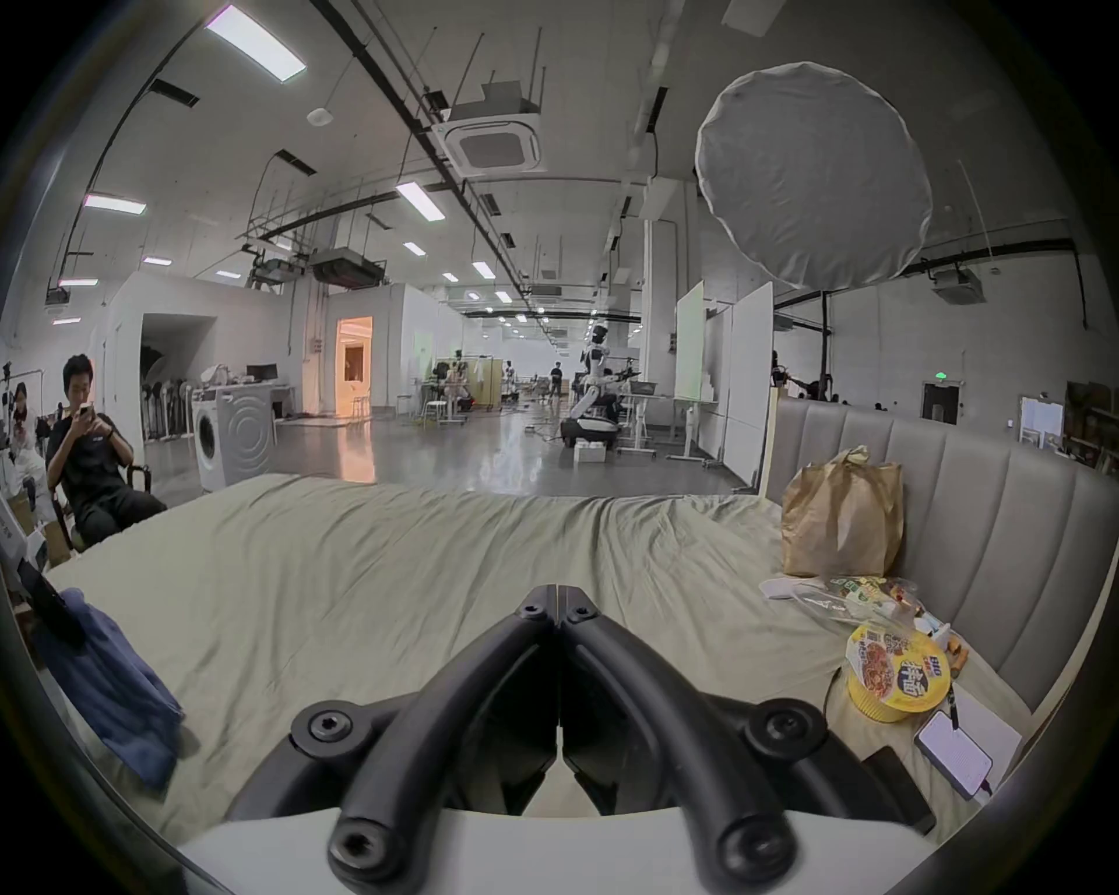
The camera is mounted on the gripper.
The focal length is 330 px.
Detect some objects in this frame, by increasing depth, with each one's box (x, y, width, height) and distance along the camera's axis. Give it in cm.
1. white board: [723, 282, 50, 202], 256.8 cm
2. white board: [698, 306, 35, 152], 351.1 cm
3. white board: [674, 281, 32, 120], 381.2 cm
4. ceiling air conditioner: [308, 248, 77, 41], 510.1 cm
5. white board: [408, 329, 25, 51], 689.7 cm

